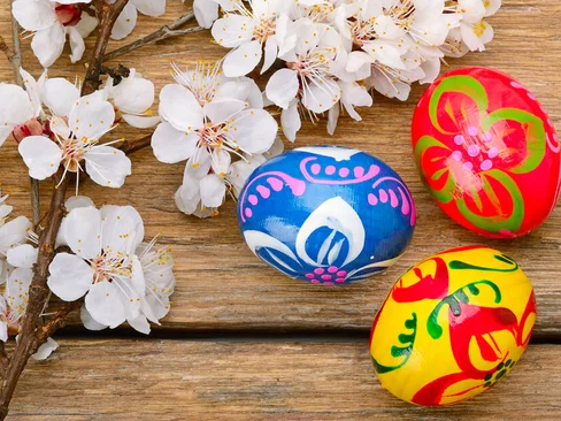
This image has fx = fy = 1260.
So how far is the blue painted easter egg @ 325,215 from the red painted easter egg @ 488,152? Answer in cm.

About 5.8 cm

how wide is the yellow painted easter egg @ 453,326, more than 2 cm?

Yep

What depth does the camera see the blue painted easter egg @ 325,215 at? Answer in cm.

About 40.1 cm

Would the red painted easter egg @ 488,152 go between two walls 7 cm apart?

Yep

